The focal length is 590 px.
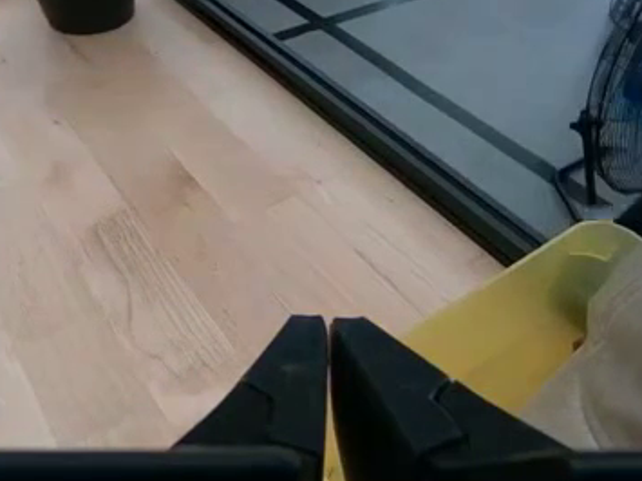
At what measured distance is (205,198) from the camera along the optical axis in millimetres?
368

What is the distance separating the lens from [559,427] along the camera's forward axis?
0.705 feet

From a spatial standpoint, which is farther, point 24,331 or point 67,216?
point 67,216

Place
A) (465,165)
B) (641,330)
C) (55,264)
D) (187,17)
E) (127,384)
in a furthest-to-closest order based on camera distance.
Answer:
(465,165) > (187,17) > (55,264) > (127,384) > (641,330)

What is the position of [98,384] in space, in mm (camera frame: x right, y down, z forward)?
(-108, 70, 277)

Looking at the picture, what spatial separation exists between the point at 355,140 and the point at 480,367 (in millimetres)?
182

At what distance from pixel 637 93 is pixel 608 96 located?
6.6 cm

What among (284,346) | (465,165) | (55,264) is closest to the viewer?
(284,346)

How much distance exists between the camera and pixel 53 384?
275mm

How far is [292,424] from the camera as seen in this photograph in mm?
64

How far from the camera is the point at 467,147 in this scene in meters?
1.716

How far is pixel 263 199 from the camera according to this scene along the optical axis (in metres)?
0.371

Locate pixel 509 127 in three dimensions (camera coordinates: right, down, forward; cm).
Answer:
(55.6, -33.9, 180.1)

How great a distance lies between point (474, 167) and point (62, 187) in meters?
1.429

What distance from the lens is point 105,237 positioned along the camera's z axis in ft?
1.115

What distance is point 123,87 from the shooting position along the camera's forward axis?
0.445 meters

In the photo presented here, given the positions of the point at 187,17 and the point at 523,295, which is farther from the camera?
the point at 187,17

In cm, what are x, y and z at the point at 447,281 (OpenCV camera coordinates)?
(7.0, 2.3, 33.7)

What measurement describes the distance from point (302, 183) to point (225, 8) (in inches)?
8.49

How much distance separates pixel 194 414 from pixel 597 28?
7.953 feet

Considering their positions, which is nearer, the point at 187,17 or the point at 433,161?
the point at 433,161

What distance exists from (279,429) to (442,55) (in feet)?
7.066

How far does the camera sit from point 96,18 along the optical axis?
1.597ft
